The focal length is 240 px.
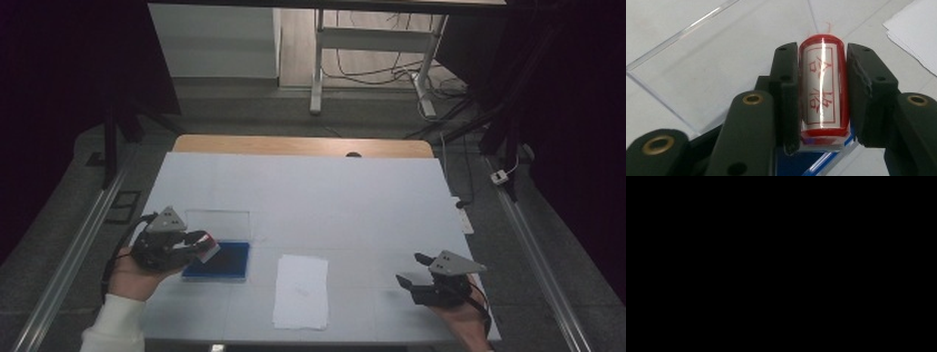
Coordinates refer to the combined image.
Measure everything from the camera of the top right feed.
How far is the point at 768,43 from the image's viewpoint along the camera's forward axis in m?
0.258

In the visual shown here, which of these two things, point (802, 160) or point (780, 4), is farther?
point (780, 4)

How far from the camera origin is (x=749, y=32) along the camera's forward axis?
26.6 cm

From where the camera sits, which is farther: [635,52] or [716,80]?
[635,52]

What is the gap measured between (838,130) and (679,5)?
26.3 cm

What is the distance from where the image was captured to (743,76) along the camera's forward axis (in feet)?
0.806

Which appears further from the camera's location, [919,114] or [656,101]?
[656,101]

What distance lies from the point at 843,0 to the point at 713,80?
170 mm

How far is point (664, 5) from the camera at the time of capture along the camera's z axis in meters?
0.293

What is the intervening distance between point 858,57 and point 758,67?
0.527ft

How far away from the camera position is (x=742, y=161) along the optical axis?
5.7cm

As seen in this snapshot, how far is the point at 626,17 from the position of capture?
0.951ft

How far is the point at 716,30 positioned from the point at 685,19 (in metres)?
0.041

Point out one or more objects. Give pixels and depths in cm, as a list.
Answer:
- red stamp (823, 91): 10.1 cm

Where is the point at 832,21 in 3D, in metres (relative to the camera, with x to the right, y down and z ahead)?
(0.057, -0.073, 0.263)

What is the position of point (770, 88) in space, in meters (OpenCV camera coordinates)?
(-0.004, 0.000, 0.087)

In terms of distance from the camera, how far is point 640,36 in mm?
277

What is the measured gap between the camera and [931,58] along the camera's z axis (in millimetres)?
233
